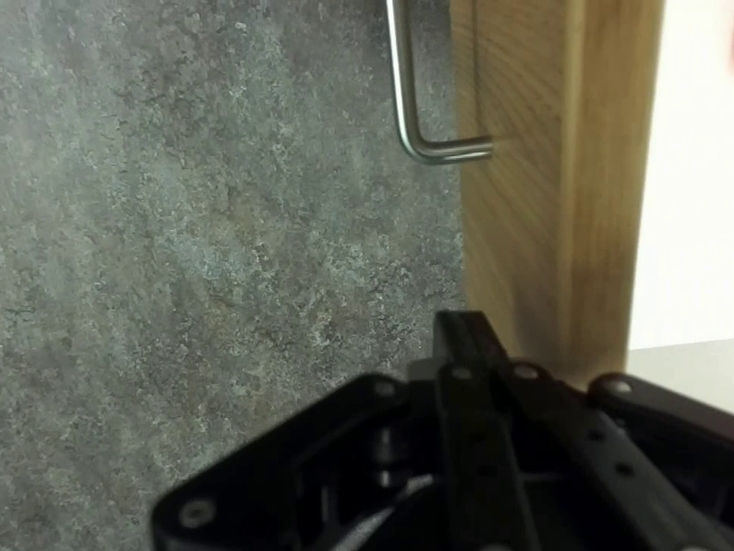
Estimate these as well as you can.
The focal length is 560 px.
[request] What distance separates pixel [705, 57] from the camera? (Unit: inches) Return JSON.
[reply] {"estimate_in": 8.7}
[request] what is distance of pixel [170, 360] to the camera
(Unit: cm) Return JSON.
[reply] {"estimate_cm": 119.9}
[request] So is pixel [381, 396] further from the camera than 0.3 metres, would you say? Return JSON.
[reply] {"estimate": false}
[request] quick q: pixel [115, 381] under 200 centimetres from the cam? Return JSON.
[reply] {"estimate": true}
